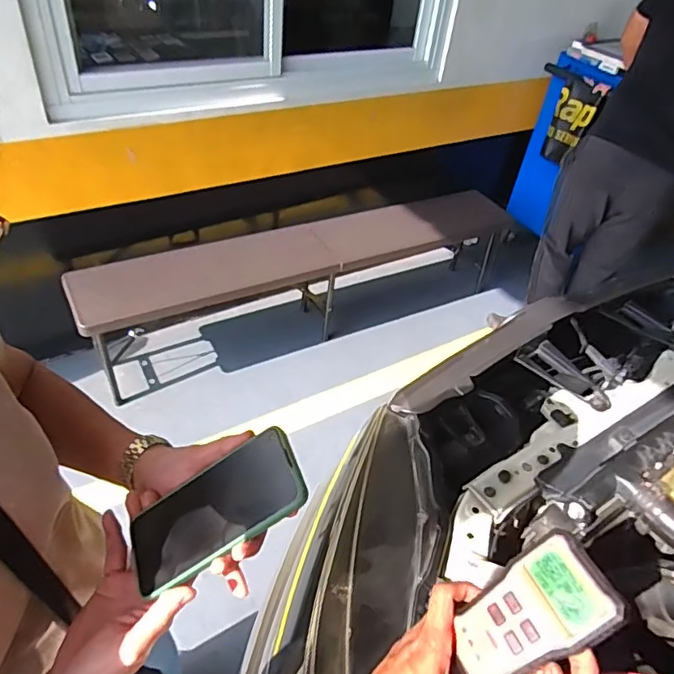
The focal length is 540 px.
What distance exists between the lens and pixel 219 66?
6.271 feet

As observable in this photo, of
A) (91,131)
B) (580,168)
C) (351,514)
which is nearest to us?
(351,514)

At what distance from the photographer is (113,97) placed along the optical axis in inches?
70.41

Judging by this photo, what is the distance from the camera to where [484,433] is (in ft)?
2.74

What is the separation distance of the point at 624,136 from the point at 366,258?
1.01 meters

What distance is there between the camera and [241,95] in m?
2.00

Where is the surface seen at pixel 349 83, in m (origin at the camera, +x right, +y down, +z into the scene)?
(0.051, -1.025, 2.196)

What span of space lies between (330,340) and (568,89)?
1544 mm

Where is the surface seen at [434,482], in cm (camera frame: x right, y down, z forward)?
(13.4, 19.9, 74.6)

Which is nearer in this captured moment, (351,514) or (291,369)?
(351,514)

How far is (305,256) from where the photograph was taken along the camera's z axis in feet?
6.90

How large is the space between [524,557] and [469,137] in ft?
8.56

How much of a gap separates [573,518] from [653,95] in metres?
1.75

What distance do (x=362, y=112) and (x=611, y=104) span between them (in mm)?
935

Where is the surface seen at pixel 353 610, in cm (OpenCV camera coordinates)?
(1.8, 28.9, 57.5)

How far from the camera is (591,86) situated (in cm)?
236.9

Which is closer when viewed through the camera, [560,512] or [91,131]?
[560,512]

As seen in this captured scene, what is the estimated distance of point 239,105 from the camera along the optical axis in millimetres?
2017

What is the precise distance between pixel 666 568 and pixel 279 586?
0.49 m

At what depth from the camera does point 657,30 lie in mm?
1837

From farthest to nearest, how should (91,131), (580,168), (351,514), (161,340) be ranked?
1. (161,340)
2. (580,168)
3. (91,131)
4. (351,514)

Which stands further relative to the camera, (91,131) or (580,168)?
(580,168)

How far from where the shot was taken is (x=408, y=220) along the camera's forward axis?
2.25 metres
